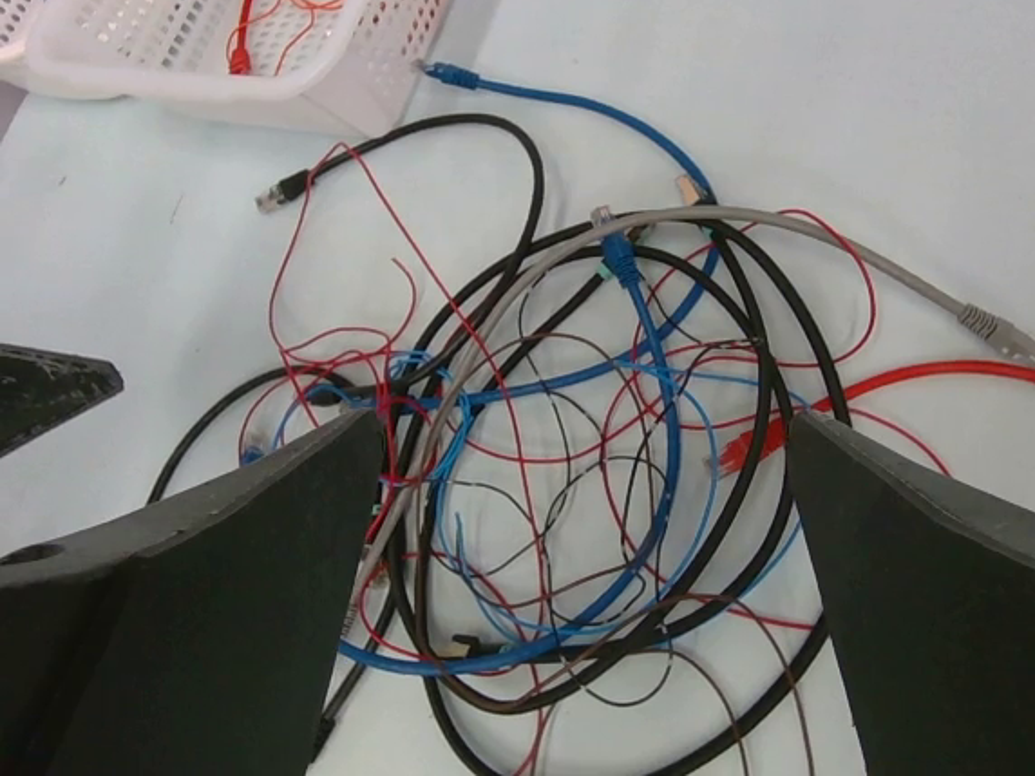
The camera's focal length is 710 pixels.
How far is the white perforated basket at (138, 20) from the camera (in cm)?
46.1
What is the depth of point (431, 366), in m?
0.367
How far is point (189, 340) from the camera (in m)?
0.471
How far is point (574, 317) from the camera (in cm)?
38.7
